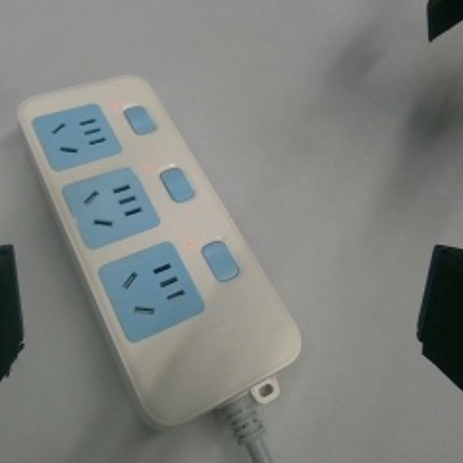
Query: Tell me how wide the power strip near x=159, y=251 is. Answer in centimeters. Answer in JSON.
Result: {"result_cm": 7.0}
